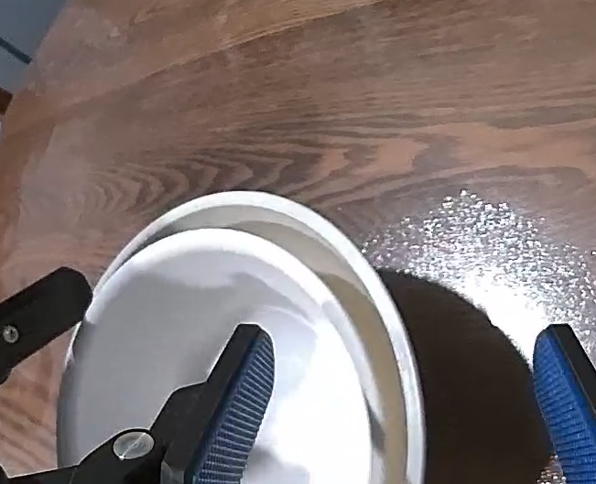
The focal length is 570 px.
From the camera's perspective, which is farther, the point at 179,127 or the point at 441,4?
the point at 179,127

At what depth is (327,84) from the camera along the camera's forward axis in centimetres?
23.3

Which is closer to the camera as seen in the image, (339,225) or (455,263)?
(455,263)

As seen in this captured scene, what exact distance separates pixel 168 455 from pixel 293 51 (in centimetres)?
21.3

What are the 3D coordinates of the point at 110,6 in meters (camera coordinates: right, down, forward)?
(-0.159, -0.184, 0.414)

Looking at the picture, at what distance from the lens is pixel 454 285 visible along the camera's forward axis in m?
0.171

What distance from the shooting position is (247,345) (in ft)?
0.349

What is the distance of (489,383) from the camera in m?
0.154

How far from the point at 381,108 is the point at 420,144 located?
2.6 centimetres

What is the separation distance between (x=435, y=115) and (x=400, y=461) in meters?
0.128

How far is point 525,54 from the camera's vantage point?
0.181 metres

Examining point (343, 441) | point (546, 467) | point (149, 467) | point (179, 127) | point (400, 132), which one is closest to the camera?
point (149, 467)

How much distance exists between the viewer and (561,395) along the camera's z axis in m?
0.092

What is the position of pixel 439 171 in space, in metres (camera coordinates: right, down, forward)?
(0.048, -0.024, 0.187)

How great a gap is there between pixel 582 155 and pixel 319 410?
11.3cm

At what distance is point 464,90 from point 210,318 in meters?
0.118

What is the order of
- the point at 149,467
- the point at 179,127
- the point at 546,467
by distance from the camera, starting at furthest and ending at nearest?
1. the point at 179,127
2. the point at 546,467
3. the point at 149,467

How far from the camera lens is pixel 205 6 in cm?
31.9

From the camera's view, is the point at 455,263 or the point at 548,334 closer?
the point at 548,334

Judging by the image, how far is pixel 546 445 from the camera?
139mm

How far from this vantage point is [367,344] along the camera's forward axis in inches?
4.82

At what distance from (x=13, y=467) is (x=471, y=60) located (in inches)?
12.88

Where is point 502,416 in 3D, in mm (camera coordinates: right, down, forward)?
(56, 51, 149)
